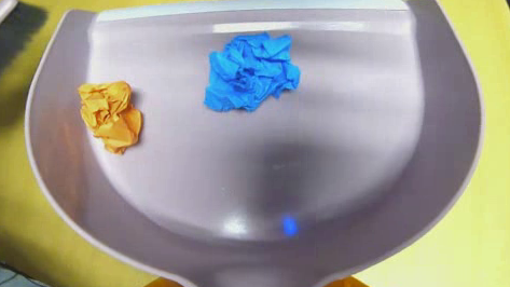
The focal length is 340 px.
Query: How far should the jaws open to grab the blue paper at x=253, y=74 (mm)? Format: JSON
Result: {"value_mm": 41}
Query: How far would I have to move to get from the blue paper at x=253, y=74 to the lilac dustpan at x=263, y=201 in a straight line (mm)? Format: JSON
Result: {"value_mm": 64}
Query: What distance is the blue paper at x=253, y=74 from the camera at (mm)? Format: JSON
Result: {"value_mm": 157}
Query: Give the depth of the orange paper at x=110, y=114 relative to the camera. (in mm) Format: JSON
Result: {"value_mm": 157}
